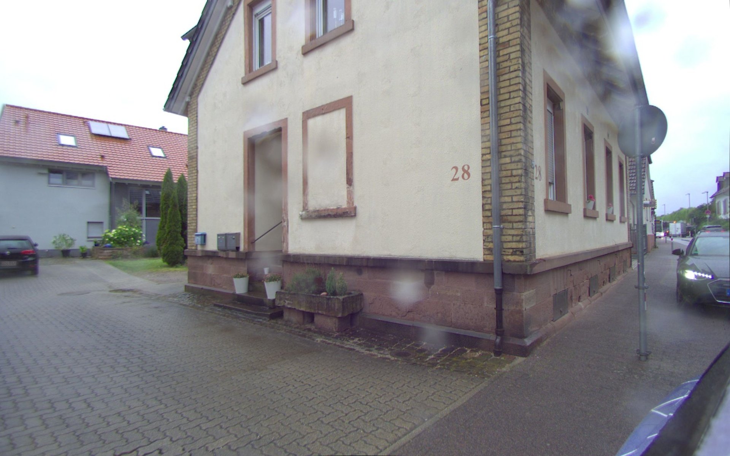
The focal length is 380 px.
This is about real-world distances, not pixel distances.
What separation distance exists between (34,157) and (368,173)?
2554cm

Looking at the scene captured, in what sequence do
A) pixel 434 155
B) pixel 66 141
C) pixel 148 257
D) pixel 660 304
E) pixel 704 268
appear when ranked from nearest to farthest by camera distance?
pixel 434 155
pixel 704 268
pixel 660 304
pixel 148 257
pixel 66 141

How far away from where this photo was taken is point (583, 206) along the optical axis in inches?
291

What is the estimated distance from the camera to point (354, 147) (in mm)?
6603

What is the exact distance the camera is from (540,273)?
509cm

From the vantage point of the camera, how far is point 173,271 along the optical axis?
51.6 ft

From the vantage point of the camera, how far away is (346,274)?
21.8 ft

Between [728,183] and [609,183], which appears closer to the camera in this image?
[609,183]

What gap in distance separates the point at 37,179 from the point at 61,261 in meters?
7.57

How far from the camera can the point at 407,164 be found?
5.88 metres

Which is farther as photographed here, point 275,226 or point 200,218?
point 200,218

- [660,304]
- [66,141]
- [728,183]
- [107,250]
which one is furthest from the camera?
[728,183]

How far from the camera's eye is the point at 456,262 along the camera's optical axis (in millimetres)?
5219

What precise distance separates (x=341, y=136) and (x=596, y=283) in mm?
6052

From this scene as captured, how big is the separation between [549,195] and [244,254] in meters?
6.36

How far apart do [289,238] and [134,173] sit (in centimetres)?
2258

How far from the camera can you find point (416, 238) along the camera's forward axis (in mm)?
5738

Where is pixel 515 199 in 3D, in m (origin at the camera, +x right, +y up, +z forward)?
(1.93, 0.29, 4.70)

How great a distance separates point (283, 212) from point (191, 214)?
412 centimetres

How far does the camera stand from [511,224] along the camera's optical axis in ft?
15.7

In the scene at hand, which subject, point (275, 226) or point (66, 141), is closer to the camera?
point (275, 226)

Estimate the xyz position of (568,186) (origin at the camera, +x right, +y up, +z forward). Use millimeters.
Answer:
(3586, 608, 6486)

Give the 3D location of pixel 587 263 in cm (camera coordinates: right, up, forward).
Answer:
(445, -76, 739)
